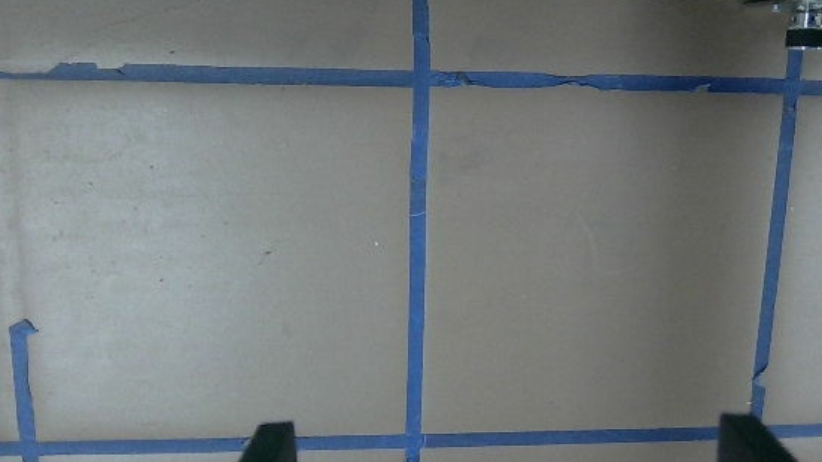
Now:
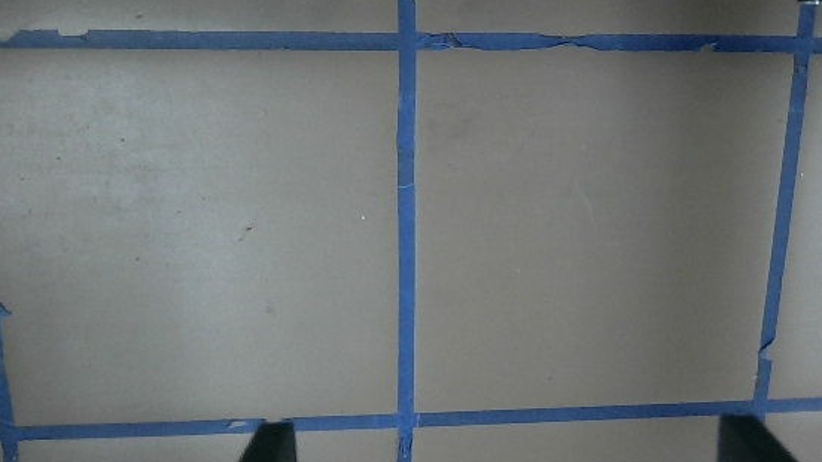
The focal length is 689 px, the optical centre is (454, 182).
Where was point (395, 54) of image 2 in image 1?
[410, 90]
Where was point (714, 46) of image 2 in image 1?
[708, 87]
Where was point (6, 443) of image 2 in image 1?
[27, 457]
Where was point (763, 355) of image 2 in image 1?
[757, 382]
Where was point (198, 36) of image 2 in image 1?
[227, 71]
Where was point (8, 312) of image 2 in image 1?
[35, 329]
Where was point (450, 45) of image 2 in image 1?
[461, 82]
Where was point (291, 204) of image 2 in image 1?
[308, 230]
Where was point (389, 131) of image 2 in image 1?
[403, 163]
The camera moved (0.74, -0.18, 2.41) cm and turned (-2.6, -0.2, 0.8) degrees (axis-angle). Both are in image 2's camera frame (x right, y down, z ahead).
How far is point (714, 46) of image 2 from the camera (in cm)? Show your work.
Match in image 1: (708, 87)
Lens distortion: small
With the camera's turn undone = (708, 87) rotated by (2.6, 0.2, -0.8) degrees = (711, 51)
Parallax in y = 51 - 46 = 5 px, too small to triangulate
Estimated depth ≈ 41.6 cm
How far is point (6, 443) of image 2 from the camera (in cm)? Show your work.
Match in image 1: (27, 457)
Lens distortion: small
With the camera's turn undone = (27, 457) rotated by (2.6, 0.2, -0.8) degrees = (41, 427)
Parallax in x = 41 - 6 = 35 px
Pixels from centre = 41 - 454 = -413 px
Depth = (focal length × move right - pixels from centre × move ahead) / parallax = (689 × 0.74 - (-413) × 2.41) / 35 = (509.86 - (-995.33)) / 35 = 1505.19 / 35 = 43.0 cm
